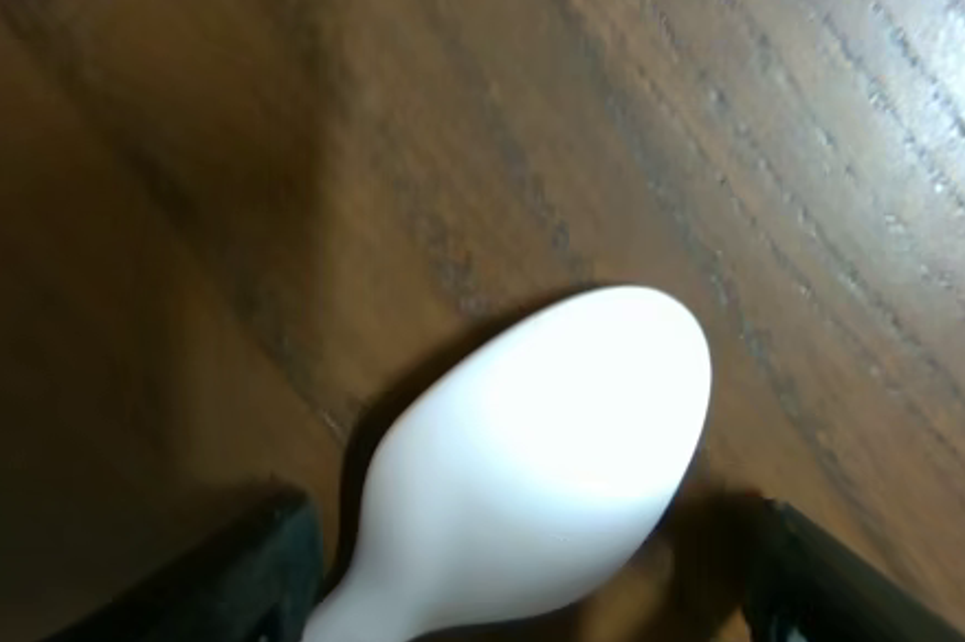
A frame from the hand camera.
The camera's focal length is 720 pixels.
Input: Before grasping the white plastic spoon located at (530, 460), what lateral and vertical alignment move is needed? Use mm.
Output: 1 millimeter right and 15 millimeters up
